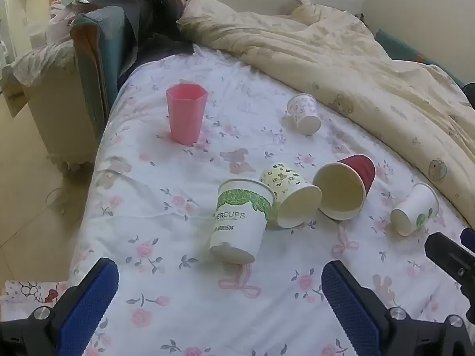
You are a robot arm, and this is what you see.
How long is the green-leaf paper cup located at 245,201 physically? Around 9.6 cm.
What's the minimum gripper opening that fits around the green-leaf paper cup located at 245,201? Around 5.7 cm.
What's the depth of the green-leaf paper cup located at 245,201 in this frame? Around 26.4 cm.
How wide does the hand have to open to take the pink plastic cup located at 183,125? Around 5.7 cm.
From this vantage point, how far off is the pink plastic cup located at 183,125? Around 39.1 cm.
